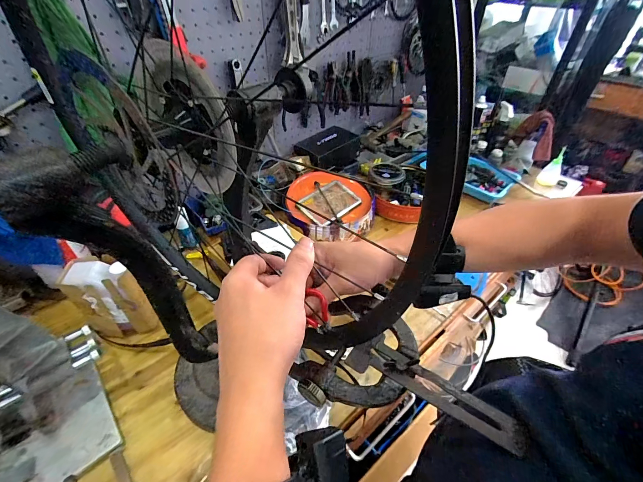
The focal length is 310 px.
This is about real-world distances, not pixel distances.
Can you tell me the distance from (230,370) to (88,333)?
21.63 inches

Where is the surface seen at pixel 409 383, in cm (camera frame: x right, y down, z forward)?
(8.0, 12.9, 28.1)

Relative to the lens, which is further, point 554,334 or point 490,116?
point 554,334

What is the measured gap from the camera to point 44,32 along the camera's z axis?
0.596 meters

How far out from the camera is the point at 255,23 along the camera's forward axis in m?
0.833

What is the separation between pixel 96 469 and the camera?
526 mm

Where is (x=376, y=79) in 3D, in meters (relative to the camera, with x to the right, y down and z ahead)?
(0.224, -0.655, 1.252)

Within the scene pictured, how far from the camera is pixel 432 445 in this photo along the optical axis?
0.416 metres

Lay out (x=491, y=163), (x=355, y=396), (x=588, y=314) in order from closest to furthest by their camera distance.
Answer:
1. (x=355, y=396)
2. (x=491, y=163)
3. (x=588, y=314)

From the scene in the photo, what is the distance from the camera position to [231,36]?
81.5 cm

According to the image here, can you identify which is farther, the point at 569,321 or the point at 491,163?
the point at 569,321

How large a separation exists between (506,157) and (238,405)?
1.498m

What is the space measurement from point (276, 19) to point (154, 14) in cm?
32.2

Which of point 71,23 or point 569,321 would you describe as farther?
point 569,321

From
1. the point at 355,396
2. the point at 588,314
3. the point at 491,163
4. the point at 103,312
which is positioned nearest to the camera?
the point at 355,396

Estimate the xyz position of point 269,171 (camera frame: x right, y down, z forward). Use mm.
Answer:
(-174, -233, 1032)

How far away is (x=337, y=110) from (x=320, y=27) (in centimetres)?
30.7

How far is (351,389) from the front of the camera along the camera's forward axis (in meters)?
0.278

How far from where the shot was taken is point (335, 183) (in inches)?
41.10

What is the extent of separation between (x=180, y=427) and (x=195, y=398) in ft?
0.201

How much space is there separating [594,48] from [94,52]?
6.282ft

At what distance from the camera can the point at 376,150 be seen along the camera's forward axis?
50.72 inches

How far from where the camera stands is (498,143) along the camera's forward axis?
1.333m
